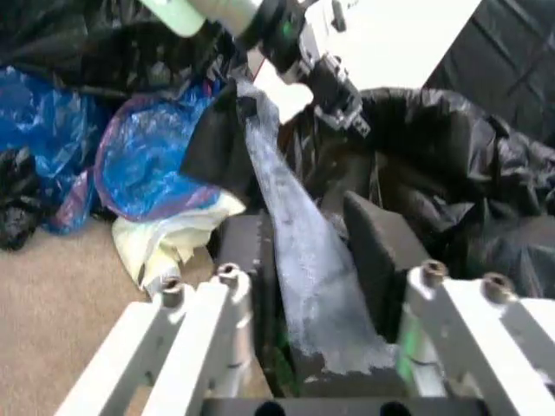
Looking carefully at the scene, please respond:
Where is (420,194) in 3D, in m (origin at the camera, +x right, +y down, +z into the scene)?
(0.152, -0.013, 0.293)

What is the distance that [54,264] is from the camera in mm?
487

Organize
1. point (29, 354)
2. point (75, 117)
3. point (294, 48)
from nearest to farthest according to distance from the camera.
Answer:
point (294, 48), point (29, 354), point (75, 117)

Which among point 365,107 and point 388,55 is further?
point 388,55

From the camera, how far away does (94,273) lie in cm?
52.5

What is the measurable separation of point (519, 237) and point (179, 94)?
61.0cm

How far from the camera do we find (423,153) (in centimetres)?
28.7

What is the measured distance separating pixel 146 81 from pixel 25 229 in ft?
0.931

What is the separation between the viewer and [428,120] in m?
0.276

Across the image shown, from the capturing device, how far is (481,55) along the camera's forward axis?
0.377m

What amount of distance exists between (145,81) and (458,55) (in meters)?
0.542

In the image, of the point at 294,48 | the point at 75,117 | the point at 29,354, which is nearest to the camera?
the point at 294,48

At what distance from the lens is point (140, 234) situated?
0.550 m

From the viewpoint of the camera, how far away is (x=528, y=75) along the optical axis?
368mm

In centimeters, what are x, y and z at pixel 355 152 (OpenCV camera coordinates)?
(8.9, -4.8, 31.1)

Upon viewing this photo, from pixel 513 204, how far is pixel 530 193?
0.48 inches

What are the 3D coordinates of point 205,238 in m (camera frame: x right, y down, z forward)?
(-0.166, 0.050, 0.678)

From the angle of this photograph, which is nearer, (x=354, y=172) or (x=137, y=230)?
(x=354, y=172)

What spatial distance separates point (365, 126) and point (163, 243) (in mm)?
442

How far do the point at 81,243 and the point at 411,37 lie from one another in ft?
2.268

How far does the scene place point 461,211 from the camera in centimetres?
26.3

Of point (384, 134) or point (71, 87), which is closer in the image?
point (384, 134)

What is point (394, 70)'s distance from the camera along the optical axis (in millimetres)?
533
